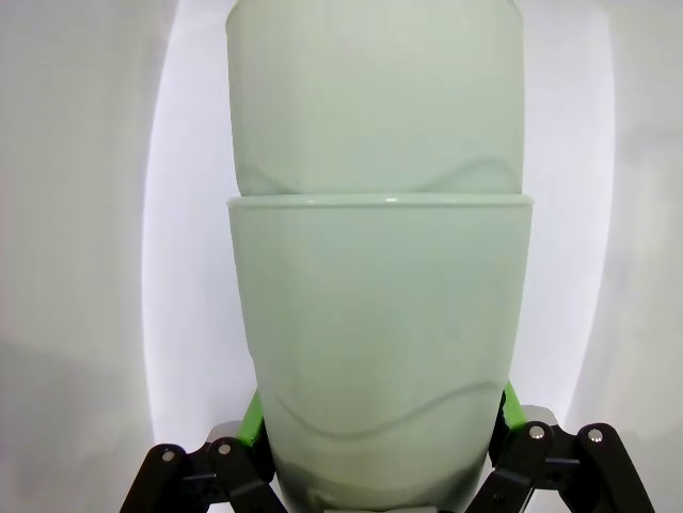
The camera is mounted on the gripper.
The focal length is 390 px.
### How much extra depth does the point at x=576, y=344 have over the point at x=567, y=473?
~153 mm

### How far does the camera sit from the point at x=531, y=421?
~95 mm

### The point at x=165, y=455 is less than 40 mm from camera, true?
Nope

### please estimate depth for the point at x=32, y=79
~140 mm

